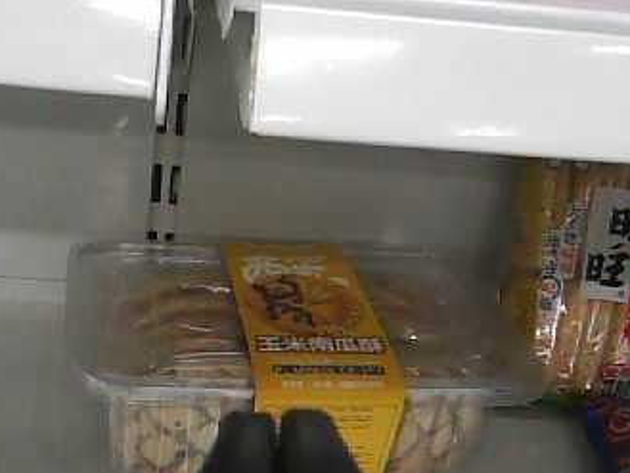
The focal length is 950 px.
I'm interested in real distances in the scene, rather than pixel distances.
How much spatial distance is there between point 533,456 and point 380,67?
41.4 centimetres

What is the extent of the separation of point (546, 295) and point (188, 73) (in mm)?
263

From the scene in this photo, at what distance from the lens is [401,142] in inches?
8.44

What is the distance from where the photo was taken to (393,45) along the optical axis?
0.691 feet

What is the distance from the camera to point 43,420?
537mm

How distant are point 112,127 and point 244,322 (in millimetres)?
192

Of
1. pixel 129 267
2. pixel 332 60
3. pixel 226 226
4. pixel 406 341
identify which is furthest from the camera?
pixel 226 226

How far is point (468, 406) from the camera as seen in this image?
47.6cm

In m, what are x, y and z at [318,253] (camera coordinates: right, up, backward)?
(0.002, -0.010, -0.564)

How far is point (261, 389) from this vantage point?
43.3 cm

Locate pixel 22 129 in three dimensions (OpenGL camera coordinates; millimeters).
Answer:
(-186, 68, -593)

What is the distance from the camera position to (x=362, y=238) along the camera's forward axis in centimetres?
64.9

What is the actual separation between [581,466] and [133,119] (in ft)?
1.140

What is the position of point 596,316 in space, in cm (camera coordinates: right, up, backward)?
(17.6, -5.1, -59.8)

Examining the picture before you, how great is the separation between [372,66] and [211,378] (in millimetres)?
260

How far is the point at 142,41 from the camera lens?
223 mm

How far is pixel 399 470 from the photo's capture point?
48.7cm

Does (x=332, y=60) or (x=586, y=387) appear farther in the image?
(x=586, y=387)

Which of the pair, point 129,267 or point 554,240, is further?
point 554,240

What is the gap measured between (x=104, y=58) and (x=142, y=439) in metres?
0.275

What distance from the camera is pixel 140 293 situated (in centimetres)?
50.4

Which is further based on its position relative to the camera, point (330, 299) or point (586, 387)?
point (586, 387)

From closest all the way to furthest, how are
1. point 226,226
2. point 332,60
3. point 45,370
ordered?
1. point 332,60
2. point 45,370
3. point 226,226
